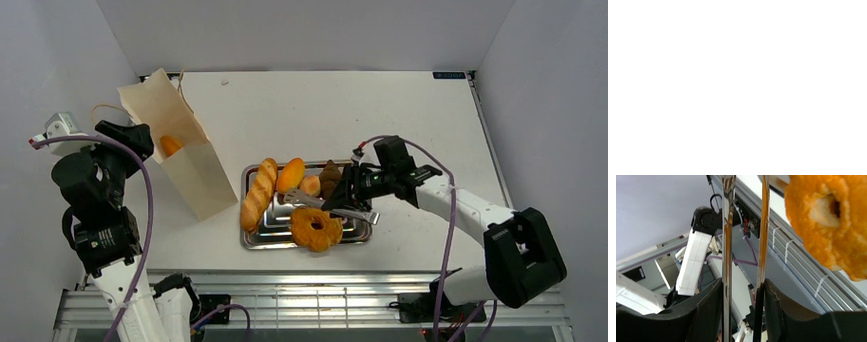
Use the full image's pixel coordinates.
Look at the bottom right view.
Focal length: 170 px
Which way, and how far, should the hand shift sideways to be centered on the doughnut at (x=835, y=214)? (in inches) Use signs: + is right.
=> 3.4
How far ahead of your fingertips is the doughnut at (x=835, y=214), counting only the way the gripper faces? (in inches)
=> 2.1
